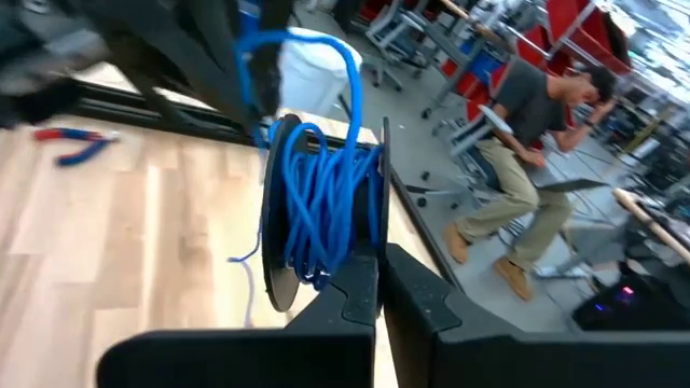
How far is pixel (13, 58) away from pixel (671, 118) in centimetres? Tell me briefly.
=> approx 544 centimeters
Depth reading at pixel (435, 313) in centimetres? Answer in a sentence.
=> It's about 6 centimeters away.
Estimate how far from the lens pixel (625, 313) is. (in centimetres) Answer in a sentence.
=> The camera is 208 centimeters from pixel (625, 313).
Depth comparison between pixel (671, 118) and pixel (497, 174): which is farther? Tell me briefly.
=> pixel (671, 118)
Tell me the depth offset from pixel (13, 58) to pixel (451, 94). (in centimetres) Tell me briefly.
=> Roughly 345 centimeters farther from the camera.
